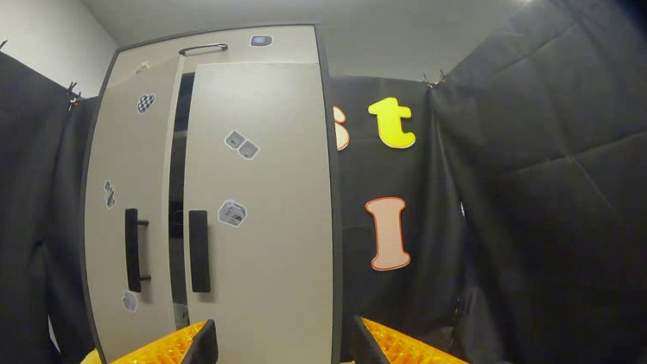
the spot at (283,264) depth from viewpoint - 0.418 m
additional distance the spot at (496,217) beyond the spot at (339,199) - 0.383 m
the spot at (207,106) camera range - 0.417 m
the spot at (412,255) camera range - 1.087 m
